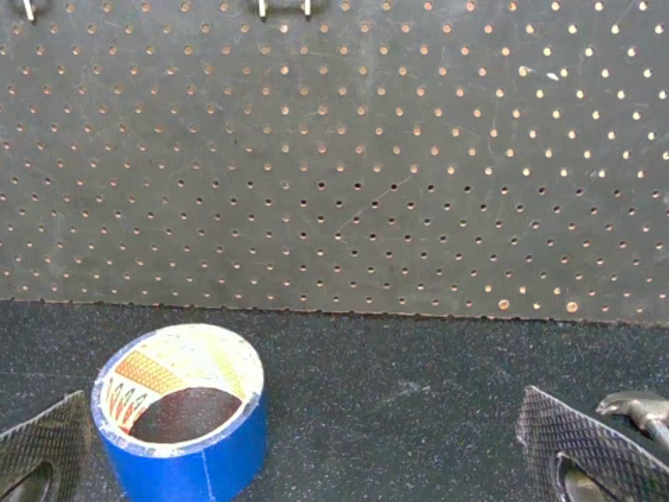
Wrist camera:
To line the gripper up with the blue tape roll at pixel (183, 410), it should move 0.079 m left and 0.146 m down.
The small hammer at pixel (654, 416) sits 0.269 m from the gripper's fingertips.
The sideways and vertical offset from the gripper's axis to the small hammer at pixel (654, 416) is 0.201 m right and 0.134 m down.
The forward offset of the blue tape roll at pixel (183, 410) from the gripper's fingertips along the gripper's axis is 0.130 m.
